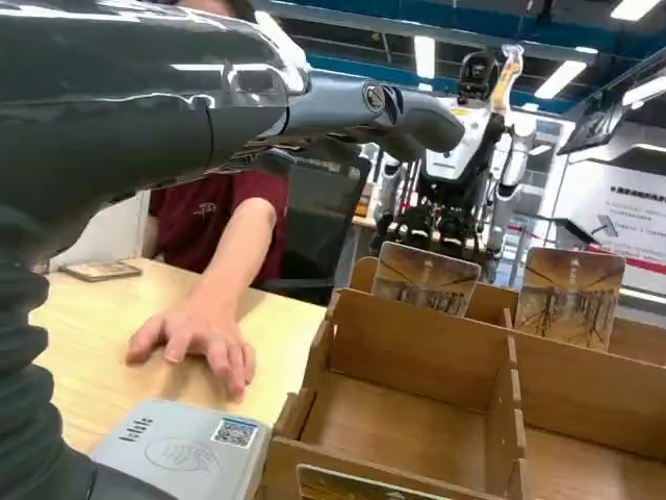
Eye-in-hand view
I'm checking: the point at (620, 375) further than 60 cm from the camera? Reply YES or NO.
NO
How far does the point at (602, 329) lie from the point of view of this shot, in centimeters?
Approximately 25.5 cm
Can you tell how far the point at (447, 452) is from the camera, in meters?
Approximately 0.230 m
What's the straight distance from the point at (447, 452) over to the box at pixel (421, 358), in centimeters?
Approximately 5.3 cm
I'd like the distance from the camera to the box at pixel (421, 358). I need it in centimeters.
Approximately 26.0 cm
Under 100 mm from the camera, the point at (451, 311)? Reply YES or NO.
NO
